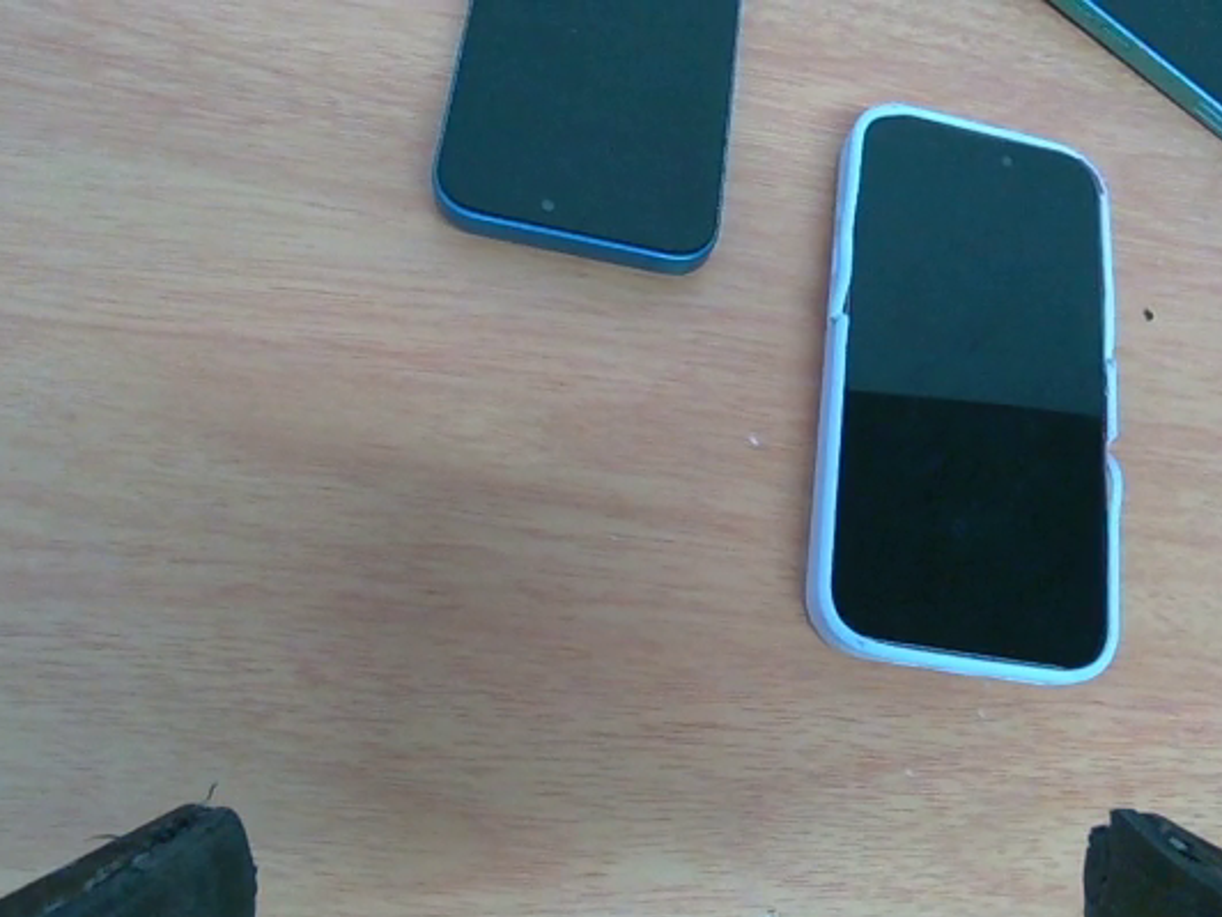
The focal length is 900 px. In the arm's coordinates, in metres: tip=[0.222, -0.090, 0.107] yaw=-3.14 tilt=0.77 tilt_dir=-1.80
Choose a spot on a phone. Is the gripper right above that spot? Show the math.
Phone: at (586, 125)
Where the gripper would land: (567, 837)
Error right in the picture ≈ -0.004 m
Error up in the picture ≈ 0.172 m
Picture right, in the arm's axes = (cos(yaw), sin(yaw)) = (cos(-3.14), sin(-3.14)) = (-1.000, -0.002)
Picture up, in the arm's axes = (-sin(yaw), cos(yaw)) = (0.002, -1.000)
Move = error right · picture right + error up · picture up = -0.004 · (-1.000, -0.002) + 0.172 · (0.002, -1.000) = (0.004, -0.172) m
Goal = tip + move = (0.222, -0.090) + (0.004, -0.172) = (0.226, -0.262) m
Length of the move = √(0.004² + (-0.172)²) = 0.172 m
Lined up (within 0.02 m)? 0.172 ≥ 0.02, so no
